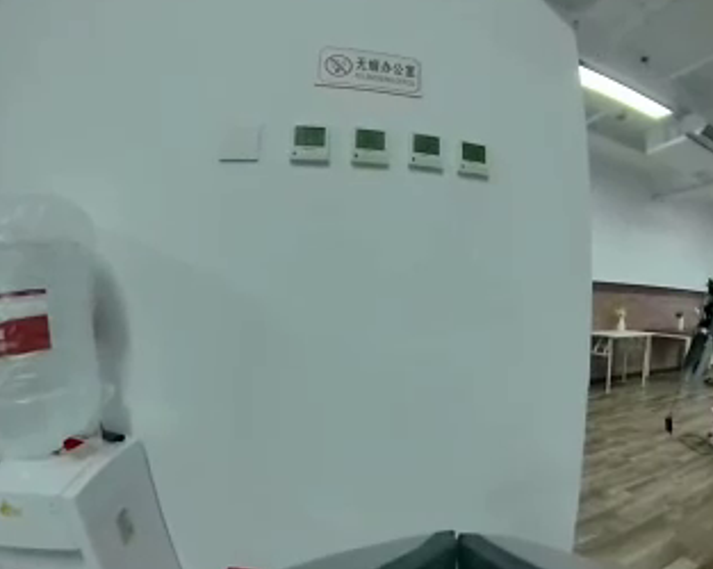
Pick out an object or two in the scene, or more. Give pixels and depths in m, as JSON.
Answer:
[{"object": "wall sign", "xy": [367, 71], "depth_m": 0.862}]

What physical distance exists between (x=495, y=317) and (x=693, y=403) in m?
3.979

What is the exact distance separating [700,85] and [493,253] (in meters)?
4.408

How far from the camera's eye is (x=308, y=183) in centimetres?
82.4

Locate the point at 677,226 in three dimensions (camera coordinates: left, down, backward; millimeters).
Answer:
(-4996, -1260, -4121)

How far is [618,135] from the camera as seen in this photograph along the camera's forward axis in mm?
3514

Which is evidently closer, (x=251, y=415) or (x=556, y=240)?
(x=251, y=415)

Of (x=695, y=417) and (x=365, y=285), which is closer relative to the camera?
(x=365, y=285)

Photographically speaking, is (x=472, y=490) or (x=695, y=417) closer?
(x=472, y=490)

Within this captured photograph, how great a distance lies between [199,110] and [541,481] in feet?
4.524

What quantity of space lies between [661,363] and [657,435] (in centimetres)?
298.5

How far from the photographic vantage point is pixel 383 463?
2.602 feet

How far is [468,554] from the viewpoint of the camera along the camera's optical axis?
0.258 ft

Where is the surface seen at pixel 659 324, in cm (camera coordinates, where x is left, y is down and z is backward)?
(-457.4, 39.5, -397.0)

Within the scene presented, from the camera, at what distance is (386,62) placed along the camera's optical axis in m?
0.870

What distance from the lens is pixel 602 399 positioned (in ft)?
10.226

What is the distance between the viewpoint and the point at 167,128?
792mm

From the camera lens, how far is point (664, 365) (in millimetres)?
3955
